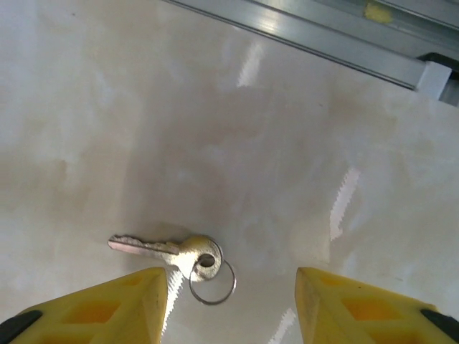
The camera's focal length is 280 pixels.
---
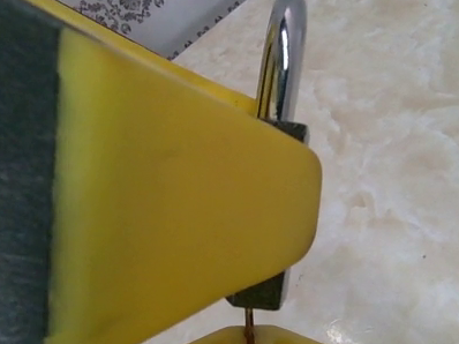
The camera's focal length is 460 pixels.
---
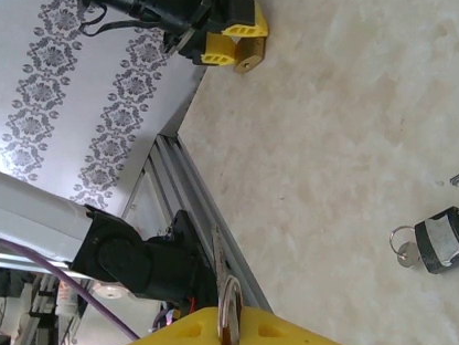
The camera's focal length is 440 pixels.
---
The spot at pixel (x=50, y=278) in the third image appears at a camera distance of 1.246 metres.
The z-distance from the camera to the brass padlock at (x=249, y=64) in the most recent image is 0.523 metres.
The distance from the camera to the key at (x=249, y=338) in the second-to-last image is 0.082 metres.
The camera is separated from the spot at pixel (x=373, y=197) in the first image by 0.101 metres.
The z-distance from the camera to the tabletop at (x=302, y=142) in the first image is 0.098 metres.
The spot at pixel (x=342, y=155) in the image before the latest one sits 0.351 metres from the camera.
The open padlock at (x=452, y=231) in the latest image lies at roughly 0.249 metres from the camera.
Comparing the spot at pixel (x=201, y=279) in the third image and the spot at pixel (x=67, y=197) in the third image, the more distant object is the spot at pixel (x=67, y=197) in the third image.
